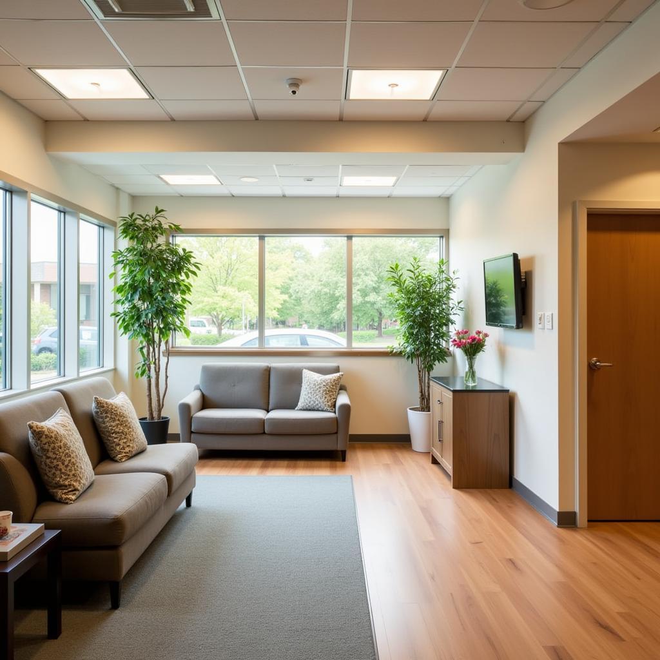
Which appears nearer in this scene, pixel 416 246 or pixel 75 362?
pixel 75 362

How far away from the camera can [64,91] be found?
336 cm

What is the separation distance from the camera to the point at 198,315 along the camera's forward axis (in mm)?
5949

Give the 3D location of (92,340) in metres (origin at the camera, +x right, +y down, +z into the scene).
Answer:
(-2.25, 0.10, 5.13)

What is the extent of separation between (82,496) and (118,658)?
0.78 m

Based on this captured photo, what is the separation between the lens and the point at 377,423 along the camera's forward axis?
5797 mm

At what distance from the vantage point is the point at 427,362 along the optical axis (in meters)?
5.24

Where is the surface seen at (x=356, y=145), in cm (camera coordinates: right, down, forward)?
(19, -131, 384)

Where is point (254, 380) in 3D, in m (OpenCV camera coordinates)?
(-0.76, 0.51, 5.48)

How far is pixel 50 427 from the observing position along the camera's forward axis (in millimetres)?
2492

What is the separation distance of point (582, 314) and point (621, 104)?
120 centimetres

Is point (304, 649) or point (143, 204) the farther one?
point (143, 204)

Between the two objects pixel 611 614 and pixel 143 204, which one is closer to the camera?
pixel 611 614

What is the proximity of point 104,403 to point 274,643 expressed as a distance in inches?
69.1

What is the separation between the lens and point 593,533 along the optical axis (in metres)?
3.23

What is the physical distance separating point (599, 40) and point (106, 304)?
4550 millimetres

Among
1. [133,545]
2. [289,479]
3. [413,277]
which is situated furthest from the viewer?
[413,277]

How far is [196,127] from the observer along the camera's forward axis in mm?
3854

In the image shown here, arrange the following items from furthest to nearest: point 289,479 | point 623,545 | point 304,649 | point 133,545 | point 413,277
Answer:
point 413,277, point 289,479, point 623,545, point 133,545, point 304,649

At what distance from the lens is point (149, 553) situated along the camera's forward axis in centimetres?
292

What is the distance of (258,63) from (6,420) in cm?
222

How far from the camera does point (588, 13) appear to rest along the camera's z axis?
7.99ft

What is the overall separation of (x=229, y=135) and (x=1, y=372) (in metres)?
2.24
